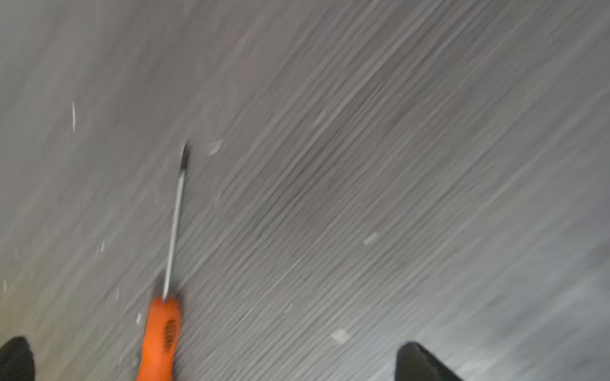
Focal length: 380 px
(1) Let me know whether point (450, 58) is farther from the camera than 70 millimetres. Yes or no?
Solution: yes
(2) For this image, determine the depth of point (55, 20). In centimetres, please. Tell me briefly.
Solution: Point (55, 20) sits 18.8 centimetres from the camera.
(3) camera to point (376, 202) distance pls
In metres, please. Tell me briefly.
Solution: From the lens, point (376, 202) is about 0.171 metres away.
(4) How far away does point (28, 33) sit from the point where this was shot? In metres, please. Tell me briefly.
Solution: The depth of point (28, 33) is 0.191 metres.
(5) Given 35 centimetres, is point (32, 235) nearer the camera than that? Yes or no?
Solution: yes
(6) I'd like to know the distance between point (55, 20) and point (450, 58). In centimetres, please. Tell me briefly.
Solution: Point (55, 20) and point (450, 58) sit about 20.8 centimetres from each other.
